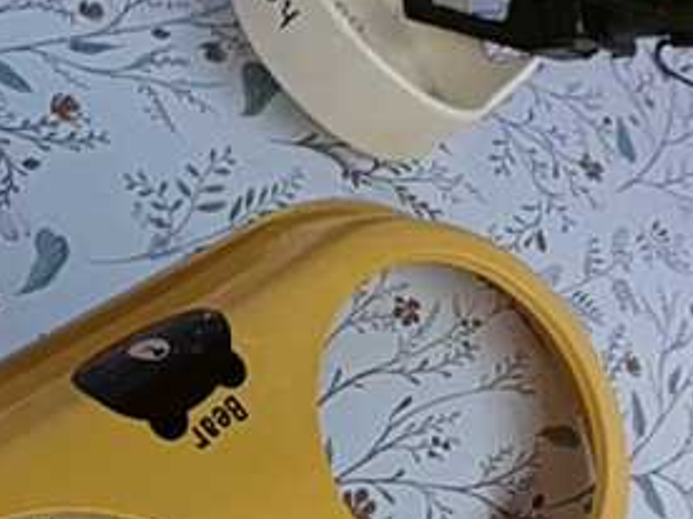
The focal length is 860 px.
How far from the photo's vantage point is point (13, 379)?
0.815ft

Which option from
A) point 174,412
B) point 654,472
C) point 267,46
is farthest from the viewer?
point 654,472

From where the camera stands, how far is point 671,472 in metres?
0.409

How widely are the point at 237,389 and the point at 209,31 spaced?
183 mm

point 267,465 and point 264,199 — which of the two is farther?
point 264,199

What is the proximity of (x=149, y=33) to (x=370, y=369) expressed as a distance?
167 millimetres

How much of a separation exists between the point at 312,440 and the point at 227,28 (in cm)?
20.0

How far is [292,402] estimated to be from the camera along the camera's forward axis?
25.9 cm

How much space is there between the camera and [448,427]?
1.124 feet

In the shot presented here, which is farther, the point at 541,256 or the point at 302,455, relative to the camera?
the point at 541,256

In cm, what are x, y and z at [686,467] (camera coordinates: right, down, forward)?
(18.0, 10.5, 41.7)

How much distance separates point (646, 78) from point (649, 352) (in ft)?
0.712

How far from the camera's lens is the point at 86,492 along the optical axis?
0.213 m

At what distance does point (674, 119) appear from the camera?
1.832ft

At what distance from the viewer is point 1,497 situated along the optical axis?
0.201 m

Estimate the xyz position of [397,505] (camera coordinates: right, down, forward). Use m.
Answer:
(0.021, 0.092, 0.314)

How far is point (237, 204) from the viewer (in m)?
0.333

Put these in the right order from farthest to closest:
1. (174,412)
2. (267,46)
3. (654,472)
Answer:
(654,472)
(267,46)
(174,412)

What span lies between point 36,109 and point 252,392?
14.0 cm

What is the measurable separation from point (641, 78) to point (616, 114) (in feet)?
0.203

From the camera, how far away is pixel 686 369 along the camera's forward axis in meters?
0.449

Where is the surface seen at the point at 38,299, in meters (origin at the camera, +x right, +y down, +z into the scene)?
(-0.103, 0.013, 0.273)

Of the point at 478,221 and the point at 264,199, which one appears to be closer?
the point at 264,199
